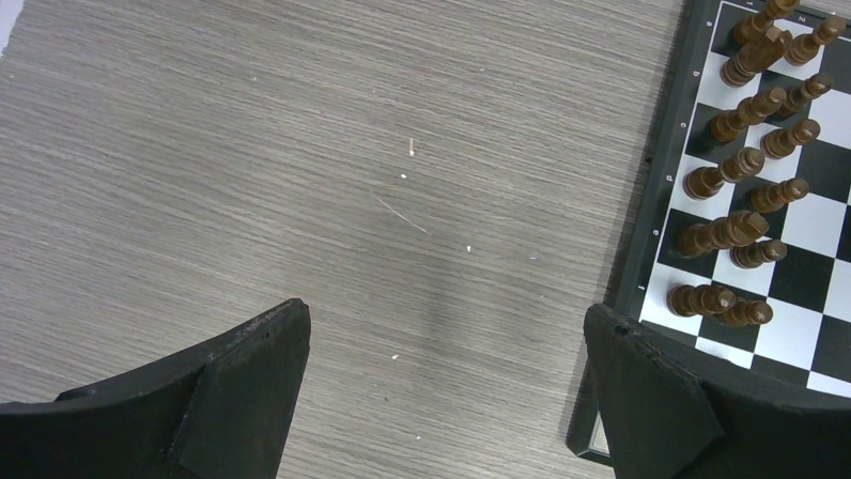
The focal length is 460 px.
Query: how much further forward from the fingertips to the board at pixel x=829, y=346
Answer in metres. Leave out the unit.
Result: 0.038
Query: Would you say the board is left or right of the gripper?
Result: right
